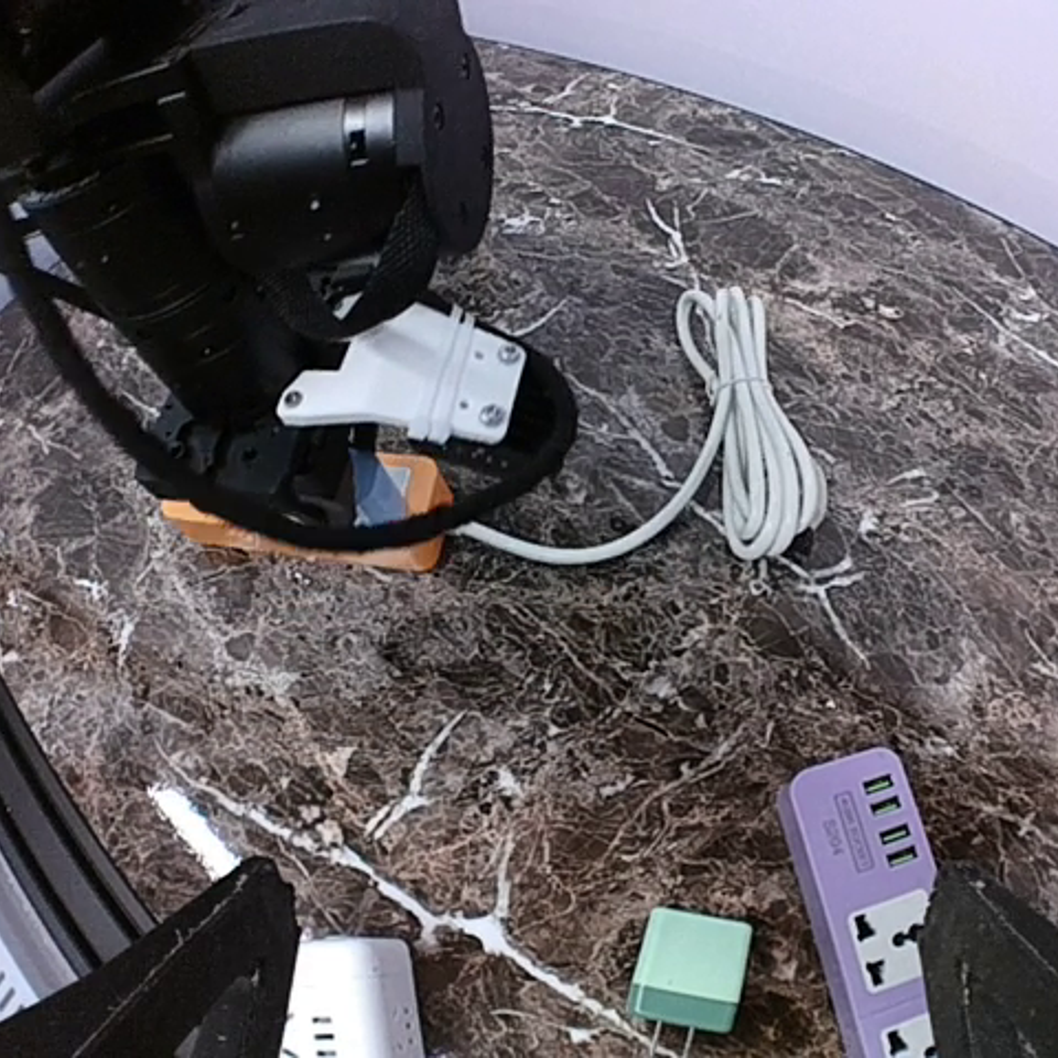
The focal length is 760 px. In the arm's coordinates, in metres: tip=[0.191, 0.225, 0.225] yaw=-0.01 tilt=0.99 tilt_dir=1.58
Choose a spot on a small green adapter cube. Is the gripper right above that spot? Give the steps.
Small green adapter cube: at (691, 968)
Where the gripper would land: (628, 937)
Offset right in the picture: about 0.024 m
Offset up in the picture: about -0.014 m
Picture right, in the arm's axes = (cos(yaw), sin(yaw)) = (cos(-0.01), sin(-0.01)) = (1.000, -0.010)
Picture up, in the arm's axes = (-sin(yaw), cos(yaw)) = (0.010, 1.000)
Move = offset right * picture right + offset up * picture up = 0.024 * (1.000, -0.010) + (-0.014) * (0.010, 1.000) = (0.024, -0.014) m
New position = tip + move = (0.191, 0.225) + (0.024, -0.014) = (0.215, 0.211) m
Length of the move = sqrt(0.024^2 + (-0.014)^2) = 0.028 m
Lined up (within 0.02 m)? 0.028 >= 0.02, so no
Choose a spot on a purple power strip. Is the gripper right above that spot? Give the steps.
Purple power strip: at (858, 843)
Where the gripper would land: (628, 937)
Offset right in the picture: about 0.091 m
Offset up in the picture: about 0.032 m
Picture right, in the arm's axes = (cos(yaw), sin(yaw)) = (cos(-0.01), sin(-0.01)) = (1.000, -0.010)
Picture up, in the arm's axes = (-sin(yaw), cos(yaw)) = (0.010, 1.000)
Move = offset right * picture right + offset up * picture up = 0.091 * (1.000, -0.010) + 0.032 * (0.010, 1.000) = (0.091, 0.031) m
New position = tip + move = (0.191, 0.225) + (0.091, 0.031) = (0.282, 0.256) m
Length of the move = sqrt(0.091^2 + 0.031^2) = 0.096 m
Lined up (within 0.02 m)? 0.096 >= 0.02, so no
